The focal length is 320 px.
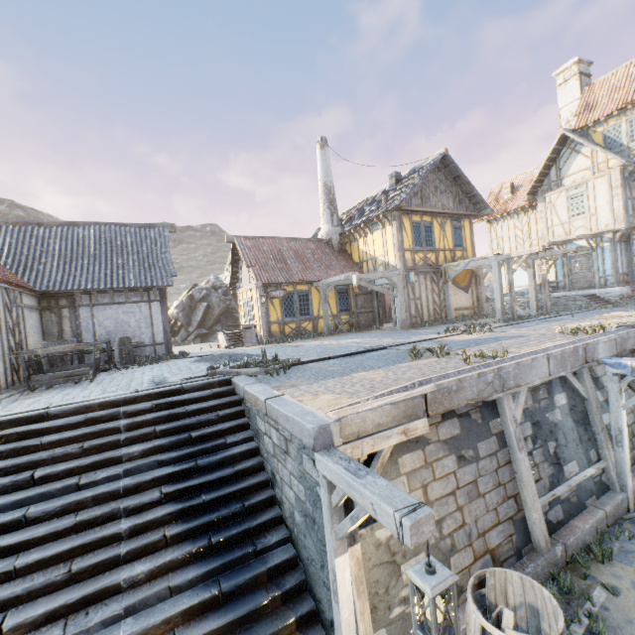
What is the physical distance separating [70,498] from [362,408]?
14.9ft

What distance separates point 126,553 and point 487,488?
534cm

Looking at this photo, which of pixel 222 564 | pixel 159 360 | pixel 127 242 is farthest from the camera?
pixel 127 242

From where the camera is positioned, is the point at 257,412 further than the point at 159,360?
No

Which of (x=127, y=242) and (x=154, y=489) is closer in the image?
(x=154, y=489)

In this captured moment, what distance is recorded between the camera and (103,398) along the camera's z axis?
20.6ft

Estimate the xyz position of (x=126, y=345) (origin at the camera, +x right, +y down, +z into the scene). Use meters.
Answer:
(-7.41, 1.10, 12.32)

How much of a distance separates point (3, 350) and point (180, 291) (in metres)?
69.2

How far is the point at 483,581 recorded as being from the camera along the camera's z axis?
460 cm

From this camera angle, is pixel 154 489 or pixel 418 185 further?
pixel 418 185

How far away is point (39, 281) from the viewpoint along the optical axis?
11.0m

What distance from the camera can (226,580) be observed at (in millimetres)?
4273

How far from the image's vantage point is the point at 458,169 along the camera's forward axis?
54.9 feet

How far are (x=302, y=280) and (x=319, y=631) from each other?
44.5 ft

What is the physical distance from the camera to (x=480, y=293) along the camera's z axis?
18141 millimetres

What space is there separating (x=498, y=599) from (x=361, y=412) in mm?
2995

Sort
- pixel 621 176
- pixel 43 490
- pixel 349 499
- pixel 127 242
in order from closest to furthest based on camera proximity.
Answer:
pixel 349 499, pixel 43 490, pixel 127 242, pixel 621 176

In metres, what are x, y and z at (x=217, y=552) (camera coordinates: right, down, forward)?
(-1.45, 3.40, 4.60)

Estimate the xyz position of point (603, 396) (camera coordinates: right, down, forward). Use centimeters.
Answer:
(638, 176, 708)

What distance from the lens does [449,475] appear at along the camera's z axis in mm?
4727

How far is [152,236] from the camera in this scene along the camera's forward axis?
14.2 meters

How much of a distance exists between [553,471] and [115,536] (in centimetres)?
726

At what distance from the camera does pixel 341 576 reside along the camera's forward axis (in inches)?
140
